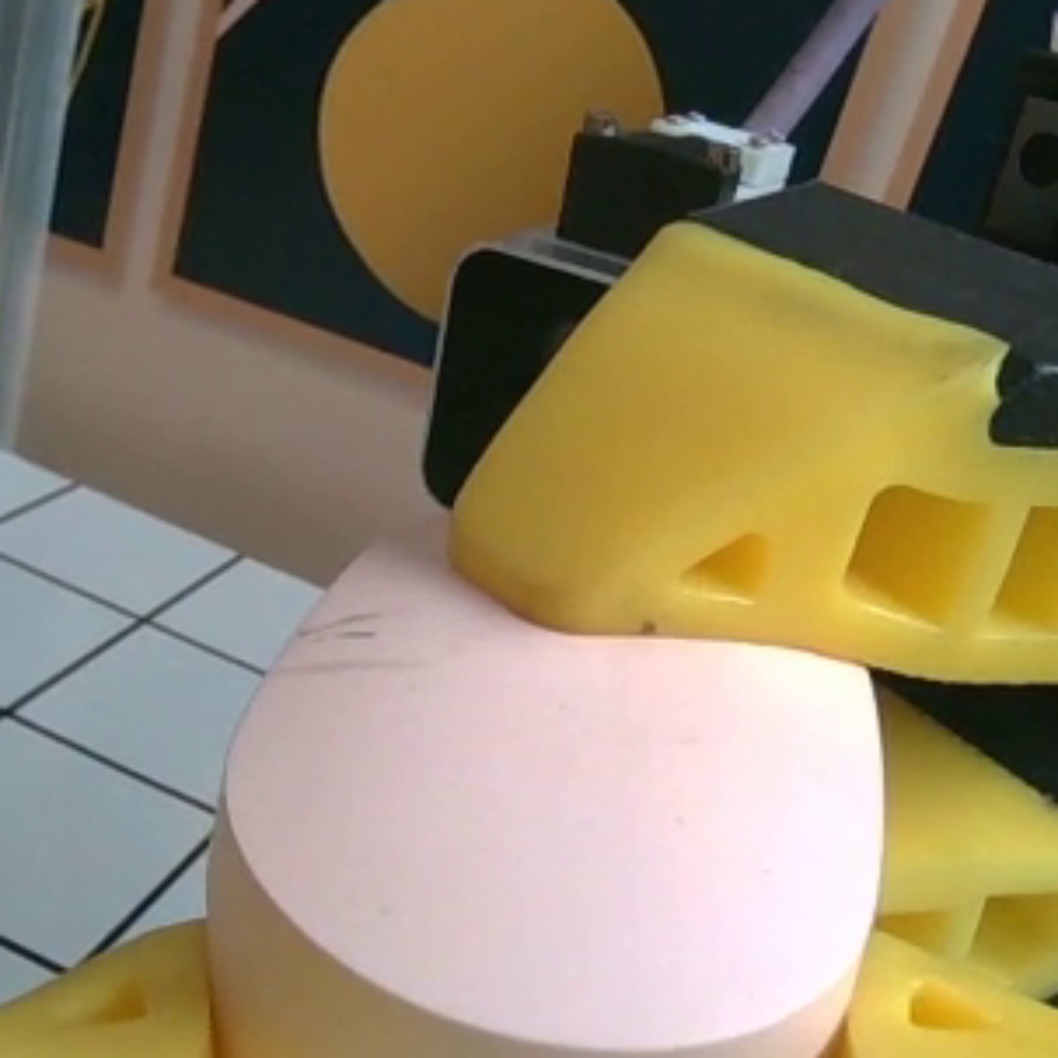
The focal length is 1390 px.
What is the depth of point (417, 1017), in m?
0.07
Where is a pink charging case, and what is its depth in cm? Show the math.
Position in the image: (549, 881)
Opposite edges: (217, 826), (836, 1032)
Span in the image = √((836 − 217)² + (1032 − 826)²) = 652 px
True span ≈ 3.6 cm
Depth = focal length × true span ÷ span in the image = 1390 × 3.6 ÷ 652 = 7.7 cm
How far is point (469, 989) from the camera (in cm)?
6.9
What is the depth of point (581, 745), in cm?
8.5
